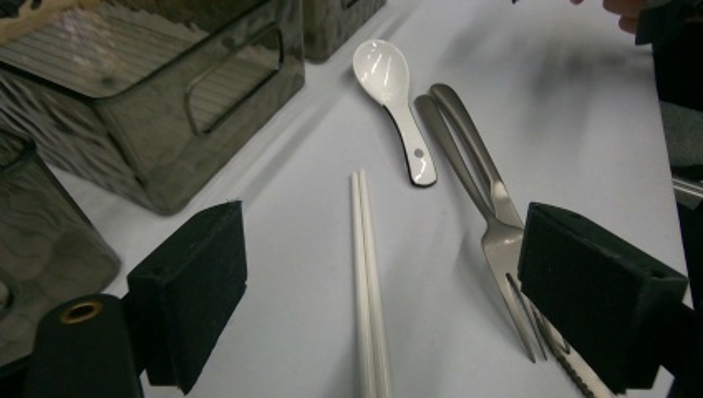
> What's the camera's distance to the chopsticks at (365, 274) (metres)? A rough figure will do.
0.18 metres
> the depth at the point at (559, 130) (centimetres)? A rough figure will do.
26 centimetres
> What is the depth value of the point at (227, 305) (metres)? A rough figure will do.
0.09 metres
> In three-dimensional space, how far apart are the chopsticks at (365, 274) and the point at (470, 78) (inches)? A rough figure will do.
8 inches
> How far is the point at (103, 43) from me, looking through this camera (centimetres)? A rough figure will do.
30 centimetres
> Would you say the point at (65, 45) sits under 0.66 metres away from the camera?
yes
